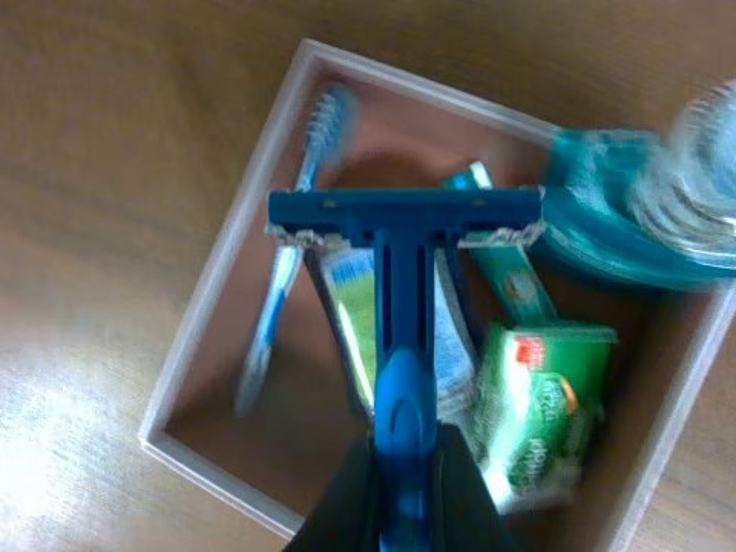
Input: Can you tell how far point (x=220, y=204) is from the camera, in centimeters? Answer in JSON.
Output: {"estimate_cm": 32.4}
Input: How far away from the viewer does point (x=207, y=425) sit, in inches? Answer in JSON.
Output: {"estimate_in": 10.4}
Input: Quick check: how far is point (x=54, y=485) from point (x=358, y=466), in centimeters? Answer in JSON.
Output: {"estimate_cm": 35.5}
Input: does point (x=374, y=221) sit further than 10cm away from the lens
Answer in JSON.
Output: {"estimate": false}
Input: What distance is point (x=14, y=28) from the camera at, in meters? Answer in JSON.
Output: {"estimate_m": 0.374}
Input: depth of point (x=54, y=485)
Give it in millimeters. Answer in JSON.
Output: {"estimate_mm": 340}
